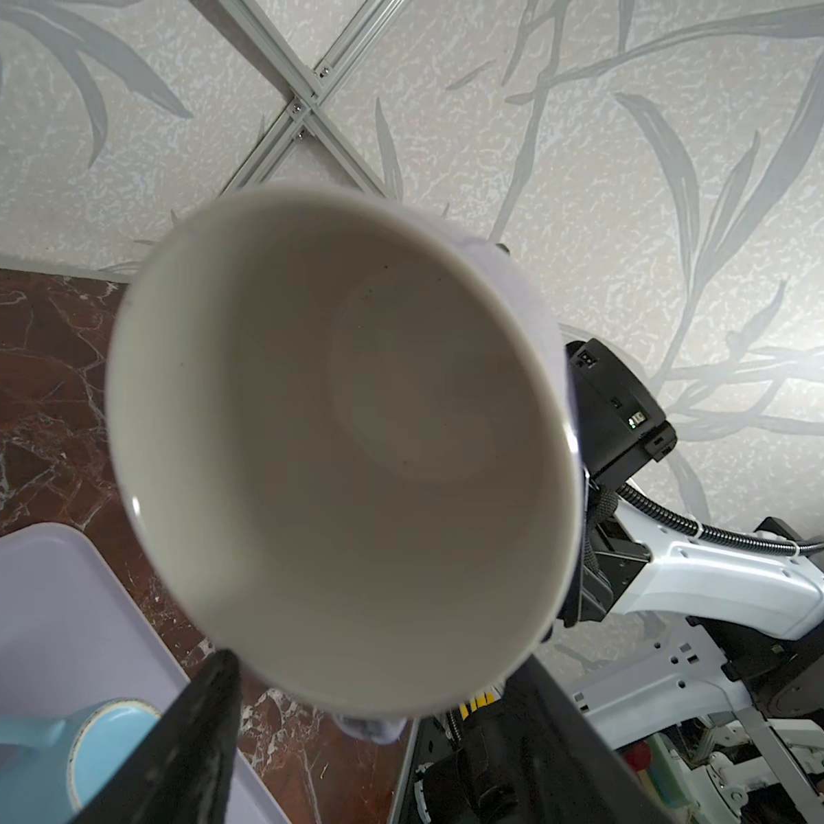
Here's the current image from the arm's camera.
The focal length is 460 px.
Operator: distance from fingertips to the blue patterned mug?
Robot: 220 millimetres
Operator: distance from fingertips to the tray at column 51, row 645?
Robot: 357 millimetres
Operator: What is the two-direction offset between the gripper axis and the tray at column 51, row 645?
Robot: left: 233 millimetres; down: 208 millimetres
